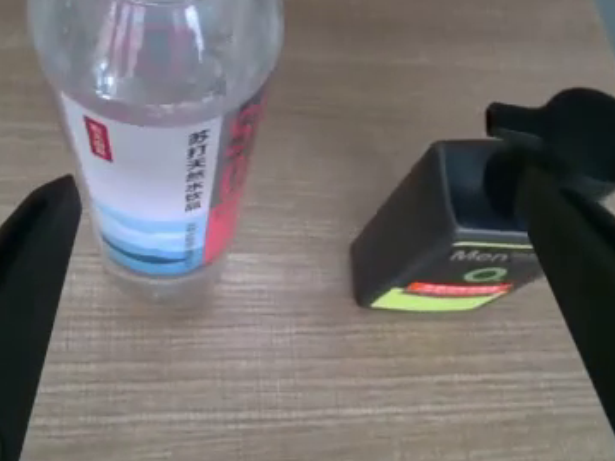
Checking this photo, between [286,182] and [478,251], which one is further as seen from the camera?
[286,182]

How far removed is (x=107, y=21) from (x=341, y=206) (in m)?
0.208

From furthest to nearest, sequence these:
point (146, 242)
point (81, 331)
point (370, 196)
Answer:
1. point (370, 196)
2. point (81, 331)
3. point (146, 242)

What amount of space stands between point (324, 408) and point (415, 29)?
24.3 cm

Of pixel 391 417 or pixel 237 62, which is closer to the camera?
pixel 237 62

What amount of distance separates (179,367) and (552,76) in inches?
11.70

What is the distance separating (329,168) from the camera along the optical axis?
0.306 m

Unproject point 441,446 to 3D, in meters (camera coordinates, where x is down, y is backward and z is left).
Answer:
(0.098, -0.261, -0.060)

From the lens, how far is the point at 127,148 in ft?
0.407

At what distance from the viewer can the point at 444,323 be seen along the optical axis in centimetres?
28.6

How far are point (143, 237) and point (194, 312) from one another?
91 mm

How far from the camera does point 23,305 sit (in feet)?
0.287

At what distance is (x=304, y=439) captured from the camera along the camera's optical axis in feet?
0.808

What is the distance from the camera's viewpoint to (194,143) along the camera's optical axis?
0.126 meters

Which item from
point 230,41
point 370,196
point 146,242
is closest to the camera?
point 230,41

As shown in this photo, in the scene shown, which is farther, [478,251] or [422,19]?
[422,19]

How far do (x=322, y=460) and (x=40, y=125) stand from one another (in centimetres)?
21.2

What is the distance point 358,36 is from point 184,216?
0.763 ft

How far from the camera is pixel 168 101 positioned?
0.113 meters

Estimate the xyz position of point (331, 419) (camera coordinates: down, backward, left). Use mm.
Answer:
(84, -253, -10)

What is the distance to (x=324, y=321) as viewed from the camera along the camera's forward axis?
0.887 feet

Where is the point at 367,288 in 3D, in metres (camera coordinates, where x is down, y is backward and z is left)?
(0.027, -0.262, -0.027)

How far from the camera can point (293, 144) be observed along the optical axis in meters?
0.306
